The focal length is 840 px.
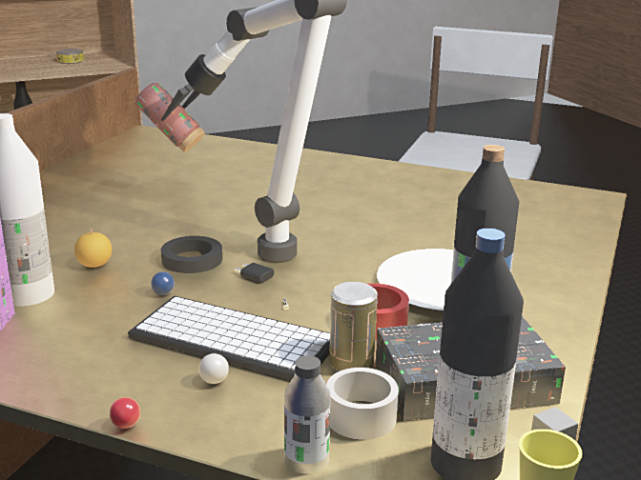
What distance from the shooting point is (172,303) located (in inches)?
54.16

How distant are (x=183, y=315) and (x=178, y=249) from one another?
0.27 metres

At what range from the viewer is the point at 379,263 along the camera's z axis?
1.56m

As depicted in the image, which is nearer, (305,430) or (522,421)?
(305,430)

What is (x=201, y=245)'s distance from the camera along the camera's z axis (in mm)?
1591

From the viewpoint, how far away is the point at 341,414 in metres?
1.08

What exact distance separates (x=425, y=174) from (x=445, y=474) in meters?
1.09

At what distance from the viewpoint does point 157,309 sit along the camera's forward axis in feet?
4.47

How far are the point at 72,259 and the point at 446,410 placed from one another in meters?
0.85

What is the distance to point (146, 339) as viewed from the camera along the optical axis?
4.234 ft

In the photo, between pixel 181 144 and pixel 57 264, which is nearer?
pixel 57 264

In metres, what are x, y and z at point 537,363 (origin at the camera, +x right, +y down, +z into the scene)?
(0.294, 0.168, 1.147)

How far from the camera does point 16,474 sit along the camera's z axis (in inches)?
81.85

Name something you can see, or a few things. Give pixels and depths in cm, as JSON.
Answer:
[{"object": "keyboard", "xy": [232, 336], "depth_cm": 128.3}, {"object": "plug", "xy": [256, 272], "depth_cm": 148.1}, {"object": "ball", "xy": [124, 412], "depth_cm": 107.9}, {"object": "bottle", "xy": [477, 365], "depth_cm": 94.1}]

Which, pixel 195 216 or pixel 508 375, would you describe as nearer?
pixel 508 375

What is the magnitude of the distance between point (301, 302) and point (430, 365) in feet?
1.12

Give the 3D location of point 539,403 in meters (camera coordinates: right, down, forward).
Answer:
(0.300, 0.224, 1.158)

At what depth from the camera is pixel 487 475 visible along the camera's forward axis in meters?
1.01
